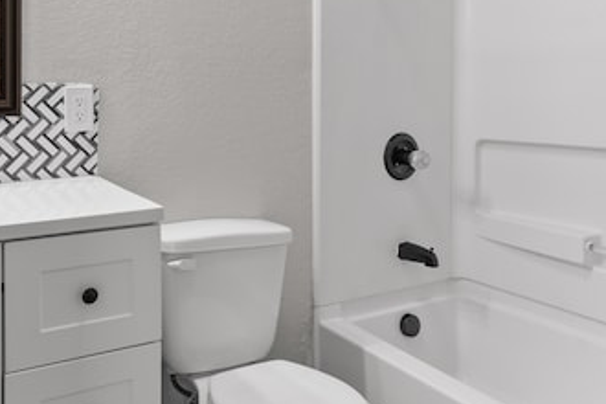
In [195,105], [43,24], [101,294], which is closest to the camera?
[101,294]

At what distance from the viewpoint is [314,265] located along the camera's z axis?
213 cm

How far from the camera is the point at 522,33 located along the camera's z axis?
7.34ft

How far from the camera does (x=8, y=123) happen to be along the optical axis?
4.69 feet

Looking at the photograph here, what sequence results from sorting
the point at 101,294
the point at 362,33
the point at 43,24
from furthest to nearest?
the point at 362,33
the point at 43,24
the point at 101,294

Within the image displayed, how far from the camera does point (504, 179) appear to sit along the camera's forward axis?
7.81 feet

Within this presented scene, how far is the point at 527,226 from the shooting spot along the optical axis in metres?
2.29

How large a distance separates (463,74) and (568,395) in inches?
46.8

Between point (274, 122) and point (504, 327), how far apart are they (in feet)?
3.76

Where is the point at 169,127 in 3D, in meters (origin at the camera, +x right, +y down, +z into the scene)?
(-0.41, -0.23, 1.72)

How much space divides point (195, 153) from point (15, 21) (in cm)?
66

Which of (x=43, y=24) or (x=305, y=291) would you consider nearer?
(x=43, y=24)

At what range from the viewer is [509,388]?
230cm

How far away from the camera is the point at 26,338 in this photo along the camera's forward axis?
107 cm

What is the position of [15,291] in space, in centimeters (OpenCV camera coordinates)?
(-53, 17, 104)

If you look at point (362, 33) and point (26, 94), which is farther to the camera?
point (362, 33)

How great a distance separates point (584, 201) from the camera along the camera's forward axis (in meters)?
2.15

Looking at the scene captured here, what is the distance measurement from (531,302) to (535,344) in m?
0.15

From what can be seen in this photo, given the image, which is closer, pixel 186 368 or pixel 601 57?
pixel 186 368

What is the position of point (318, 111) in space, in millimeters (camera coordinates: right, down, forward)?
(48, -322, 2049)

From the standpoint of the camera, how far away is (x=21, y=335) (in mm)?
1060

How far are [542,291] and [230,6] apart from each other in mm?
1490

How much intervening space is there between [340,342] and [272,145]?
689mm
